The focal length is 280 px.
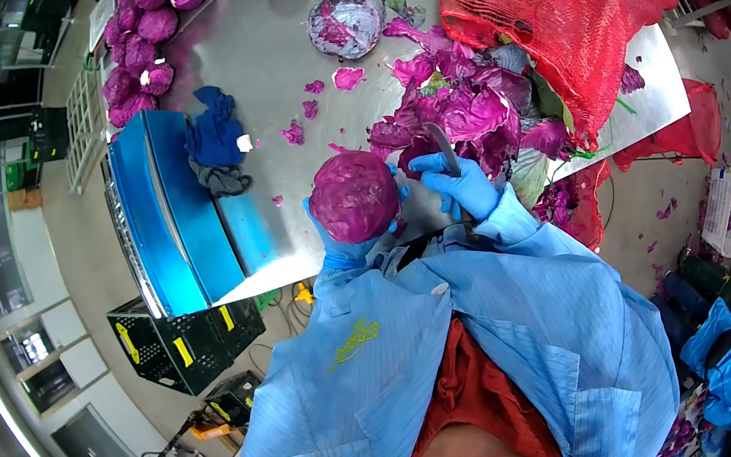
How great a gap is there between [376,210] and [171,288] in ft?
1.74

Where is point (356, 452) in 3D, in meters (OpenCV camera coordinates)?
(-0.005, 0.156, 0.151)

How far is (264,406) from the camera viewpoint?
207 mm

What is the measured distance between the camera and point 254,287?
25.53 inches

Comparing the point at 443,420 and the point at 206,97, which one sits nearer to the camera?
the point at 443,420

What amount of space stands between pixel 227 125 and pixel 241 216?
22.2cm

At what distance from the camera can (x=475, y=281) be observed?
0.25 metres

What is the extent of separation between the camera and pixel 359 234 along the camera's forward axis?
35.3 cm

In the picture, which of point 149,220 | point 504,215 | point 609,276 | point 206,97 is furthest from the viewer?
point 206,97

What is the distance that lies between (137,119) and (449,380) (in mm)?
727

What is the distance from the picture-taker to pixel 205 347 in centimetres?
92.0

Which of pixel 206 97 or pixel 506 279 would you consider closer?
pixel 506 279

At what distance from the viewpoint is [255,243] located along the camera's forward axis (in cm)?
64.8

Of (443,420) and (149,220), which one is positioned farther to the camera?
(149,220)

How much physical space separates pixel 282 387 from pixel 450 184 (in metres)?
0.30

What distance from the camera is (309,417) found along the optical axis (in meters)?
0.21

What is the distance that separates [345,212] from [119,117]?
32.35 inches

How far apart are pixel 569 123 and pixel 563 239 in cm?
18.3

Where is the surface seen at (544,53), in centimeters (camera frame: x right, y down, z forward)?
(29.3, -27.6, 32.4)

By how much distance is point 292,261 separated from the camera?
2.075ft

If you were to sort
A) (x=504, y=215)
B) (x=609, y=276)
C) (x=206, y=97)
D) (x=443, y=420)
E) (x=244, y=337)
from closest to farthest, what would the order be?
1. (x=443, y=420)
2. (x=609, y=276)
3. (x=504, y=215)
4. (x=206, y=97)
5. (x=244, y=337)

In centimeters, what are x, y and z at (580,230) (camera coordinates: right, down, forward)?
(96.3, 2.2, 100.0)

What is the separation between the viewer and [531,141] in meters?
0.44
